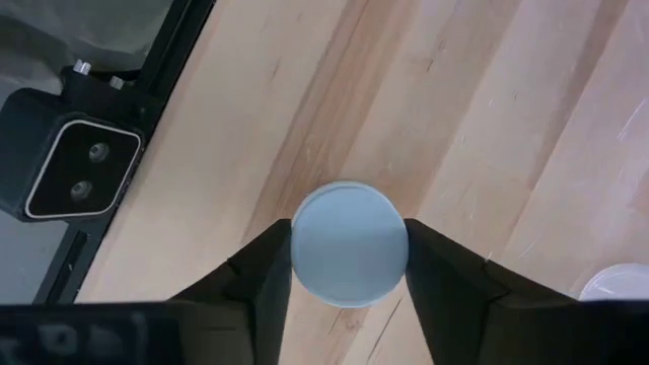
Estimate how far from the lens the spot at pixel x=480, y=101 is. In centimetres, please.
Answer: 16.3 centimeters
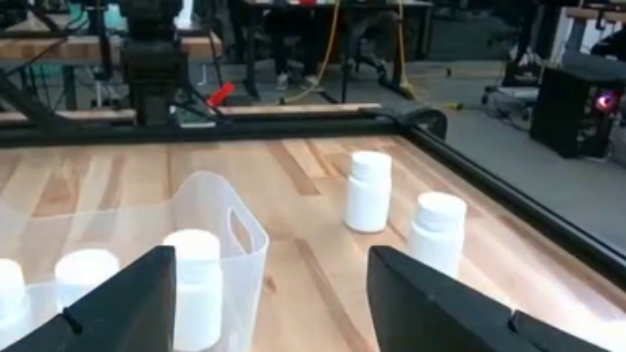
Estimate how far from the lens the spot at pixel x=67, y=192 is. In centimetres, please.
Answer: 55.4 centimeters
